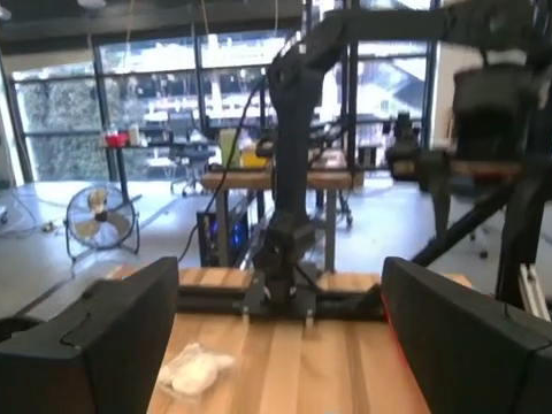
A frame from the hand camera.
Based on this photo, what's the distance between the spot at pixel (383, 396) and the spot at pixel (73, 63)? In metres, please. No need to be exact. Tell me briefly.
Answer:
approx 5.1 m
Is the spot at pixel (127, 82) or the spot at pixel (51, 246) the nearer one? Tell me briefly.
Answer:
I'd say the spot at pixel (51, 246).
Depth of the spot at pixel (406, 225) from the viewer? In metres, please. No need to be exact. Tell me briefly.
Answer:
About 3.5 m.
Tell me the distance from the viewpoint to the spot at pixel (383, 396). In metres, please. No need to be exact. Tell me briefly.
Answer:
0.5 m.
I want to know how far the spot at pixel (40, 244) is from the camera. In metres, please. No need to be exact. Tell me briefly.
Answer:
It's 3.5 m away.
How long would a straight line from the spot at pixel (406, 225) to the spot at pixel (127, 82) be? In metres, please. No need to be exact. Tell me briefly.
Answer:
I get 3.6 m.
